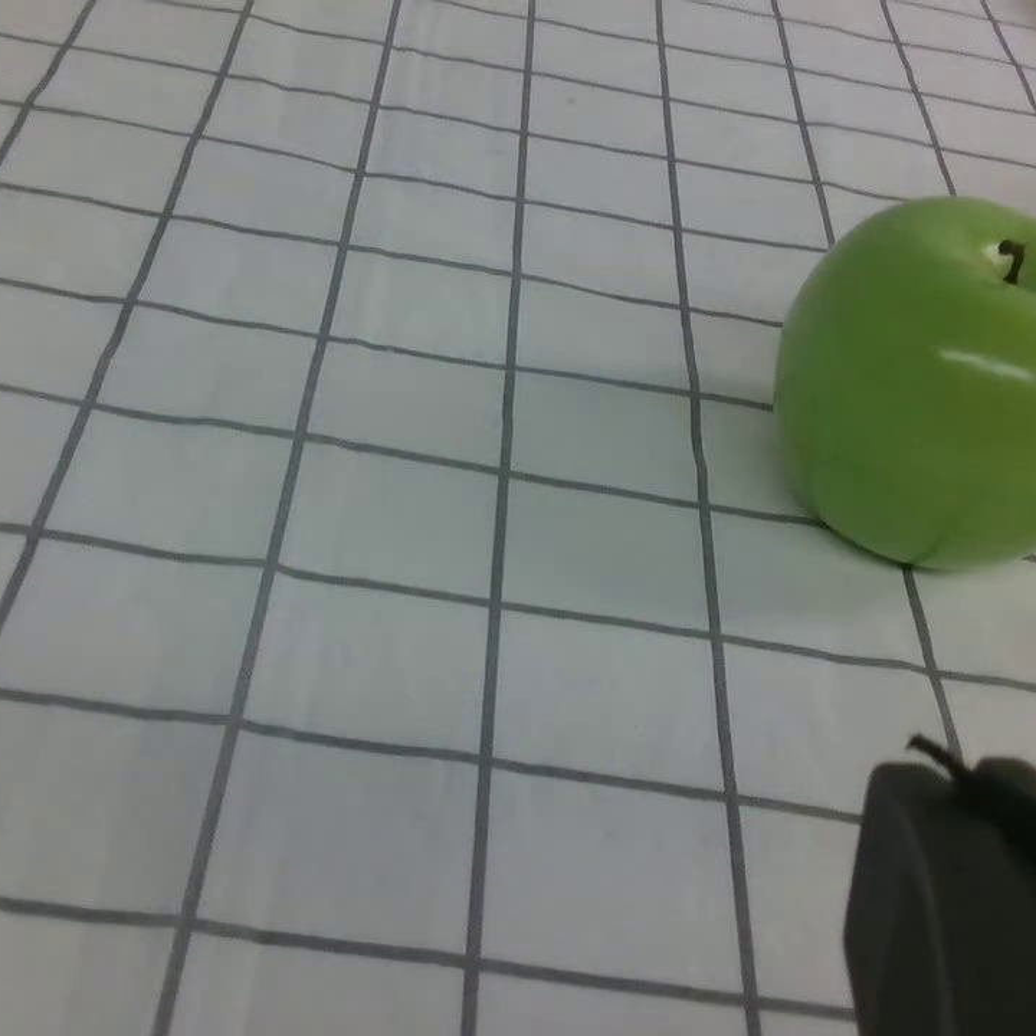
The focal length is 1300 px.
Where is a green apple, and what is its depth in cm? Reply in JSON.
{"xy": [966, 400], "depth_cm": 26.2}
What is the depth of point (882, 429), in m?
0.27
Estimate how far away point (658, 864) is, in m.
0.24
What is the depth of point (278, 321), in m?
0.33
